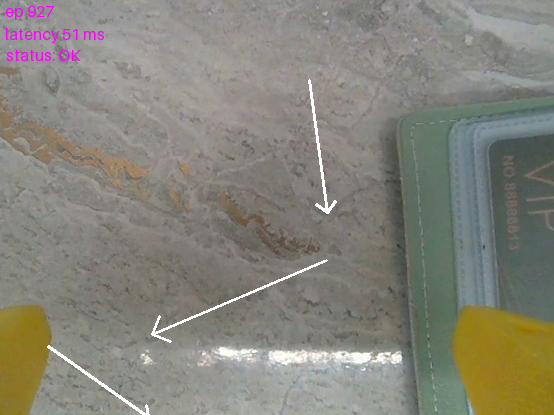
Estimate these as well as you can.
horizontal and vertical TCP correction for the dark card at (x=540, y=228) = 8 centimetres right / 1 centimetre up
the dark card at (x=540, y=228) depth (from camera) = 11 centimetres
